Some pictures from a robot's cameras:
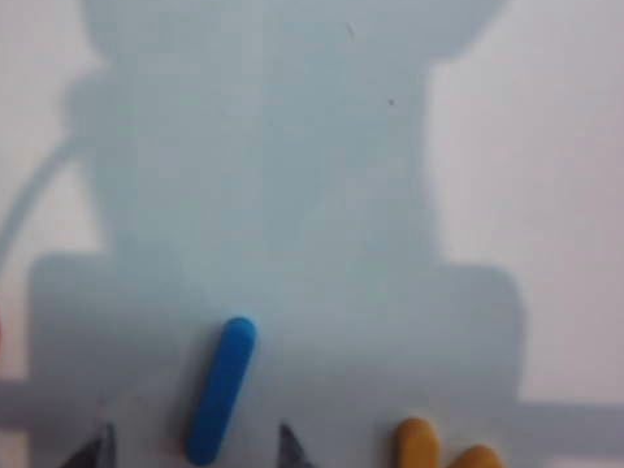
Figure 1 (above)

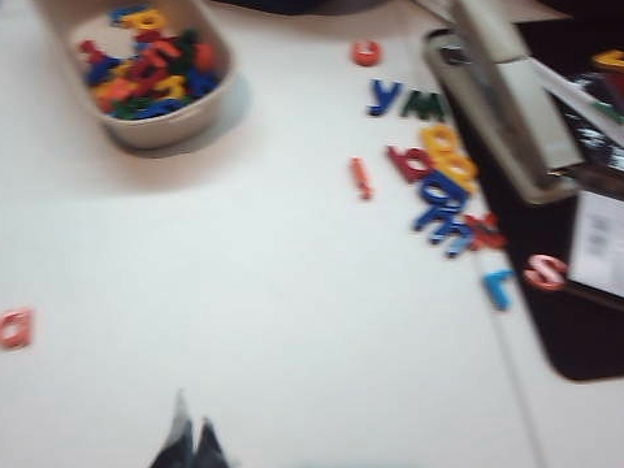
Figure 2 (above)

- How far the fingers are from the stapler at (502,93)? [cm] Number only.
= 36.7
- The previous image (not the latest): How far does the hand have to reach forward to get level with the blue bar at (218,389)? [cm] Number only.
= 2.1
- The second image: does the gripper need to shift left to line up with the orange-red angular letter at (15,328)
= Yes
